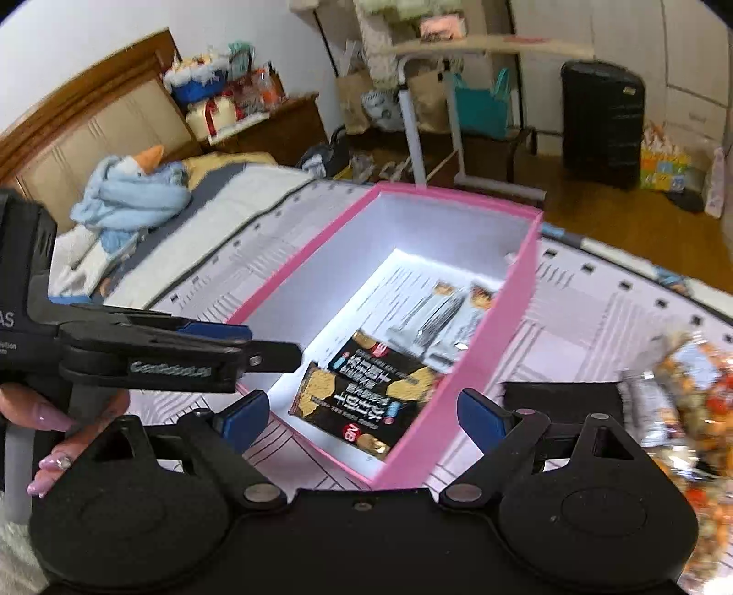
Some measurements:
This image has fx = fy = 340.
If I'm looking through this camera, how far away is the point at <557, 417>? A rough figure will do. Approx. 244 mm.
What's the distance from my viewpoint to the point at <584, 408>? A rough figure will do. Approx. 240 mm.
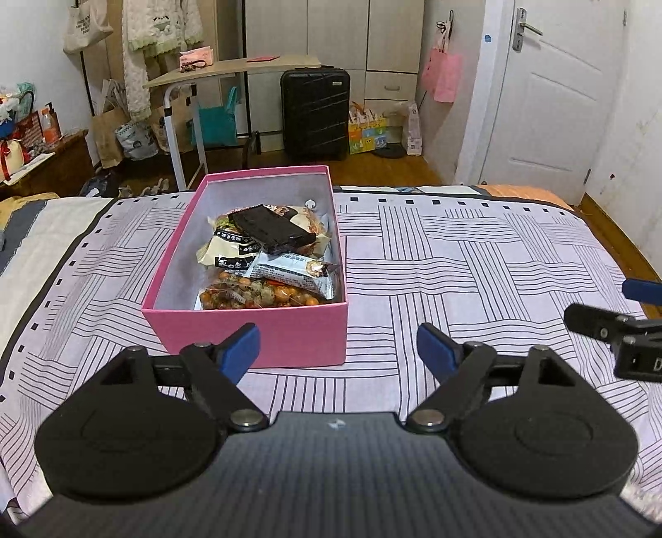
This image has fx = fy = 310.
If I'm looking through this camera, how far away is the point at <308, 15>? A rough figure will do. Approx. 1274 mm.
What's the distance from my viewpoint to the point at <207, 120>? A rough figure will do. Approx. 1292 mm.
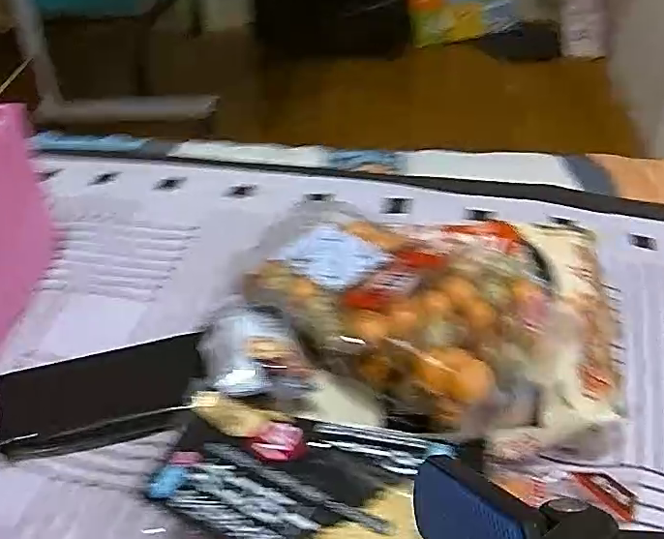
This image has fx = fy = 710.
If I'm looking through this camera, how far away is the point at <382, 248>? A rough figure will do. Approx. 351 mm.
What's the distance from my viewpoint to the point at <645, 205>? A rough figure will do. Approx. 468 mm.
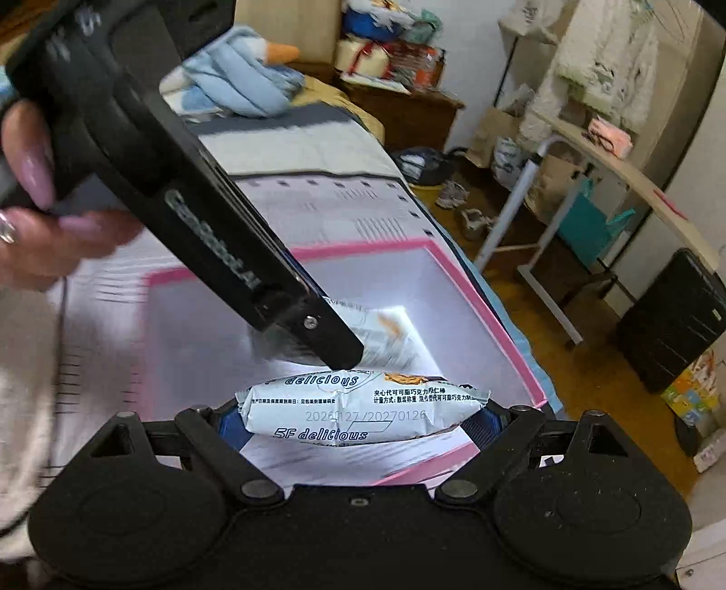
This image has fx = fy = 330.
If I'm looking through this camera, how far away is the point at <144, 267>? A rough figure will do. Approx. 374 mm.
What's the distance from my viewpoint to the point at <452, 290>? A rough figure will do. Approx. 321 mm.
